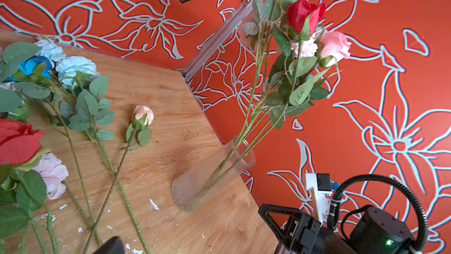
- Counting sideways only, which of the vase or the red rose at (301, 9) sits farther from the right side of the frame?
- the vase
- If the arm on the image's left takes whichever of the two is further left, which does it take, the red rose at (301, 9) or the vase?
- the vase
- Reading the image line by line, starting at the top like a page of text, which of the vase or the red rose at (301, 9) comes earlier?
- the red rose
